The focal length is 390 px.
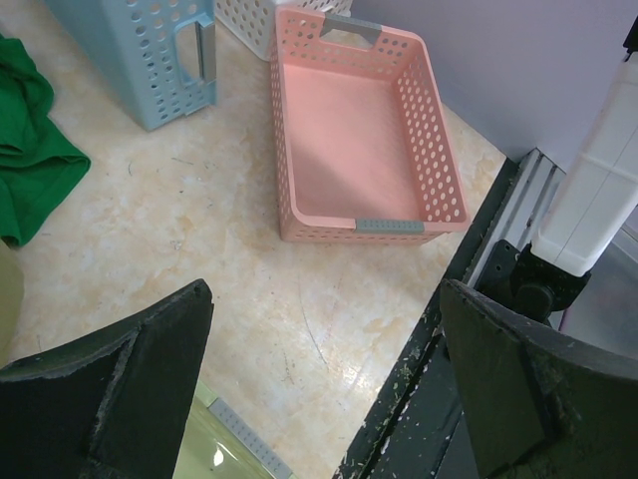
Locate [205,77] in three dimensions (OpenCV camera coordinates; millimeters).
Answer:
(-130, -178, 424)

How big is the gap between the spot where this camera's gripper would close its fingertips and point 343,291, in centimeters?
30.2

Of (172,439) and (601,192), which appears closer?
(172,439)

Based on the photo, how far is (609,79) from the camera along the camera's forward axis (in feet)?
1.741

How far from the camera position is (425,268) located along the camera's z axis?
497 mm

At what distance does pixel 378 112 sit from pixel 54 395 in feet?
1.844

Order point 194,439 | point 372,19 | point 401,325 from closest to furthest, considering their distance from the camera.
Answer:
point 194,439 → point 401,325 → point 372,19

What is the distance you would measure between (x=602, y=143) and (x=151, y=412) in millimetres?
332

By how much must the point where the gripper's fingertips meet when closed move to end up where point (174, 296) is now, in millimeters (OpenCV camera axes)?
(-49, -1, -24)

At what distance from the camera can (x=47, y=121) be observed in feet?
1.288

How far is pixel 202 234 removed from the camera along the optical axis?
1.375ft

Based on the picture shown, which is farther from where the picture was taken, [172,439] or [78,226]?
[78,226]

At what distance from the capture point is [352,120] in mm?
548

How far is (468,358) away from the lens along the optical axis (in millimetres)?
119

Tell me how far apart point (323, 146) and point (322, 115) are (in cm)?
5.1

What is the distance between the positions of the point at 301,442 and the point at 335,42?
1.629ft

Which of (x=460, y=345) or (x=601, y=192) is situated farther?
(x=601, y=192)

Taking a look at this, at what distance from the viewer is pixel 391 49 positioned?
1.773ft

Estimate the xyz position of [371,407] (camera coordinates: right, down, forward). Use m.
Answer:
(0.050, 0.178, 0.412)

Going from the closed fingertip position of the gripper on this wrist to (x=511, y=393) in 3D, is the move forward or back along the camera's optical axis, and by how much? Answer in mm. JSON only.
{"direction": "back", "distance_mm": 59}

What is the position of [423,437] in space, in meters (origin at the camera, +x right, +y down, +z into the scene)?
(0.106, 0.211, 0.413)

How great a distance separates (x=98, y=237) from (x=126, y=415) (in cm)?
34.9

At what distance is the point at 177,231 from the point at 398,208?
0.276 meters

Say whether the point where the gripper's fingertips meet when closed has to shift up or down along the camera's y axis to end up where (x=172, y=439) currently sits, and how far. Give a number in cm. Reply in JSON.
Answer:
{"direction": "down", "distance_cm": 3.9}

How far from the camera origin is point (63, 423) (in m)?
0.067

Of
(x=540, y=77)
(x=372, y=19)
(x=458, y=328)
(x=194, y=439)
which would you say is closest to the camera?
(x=458, y=328)

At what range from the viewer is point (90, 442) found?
2.93 inches
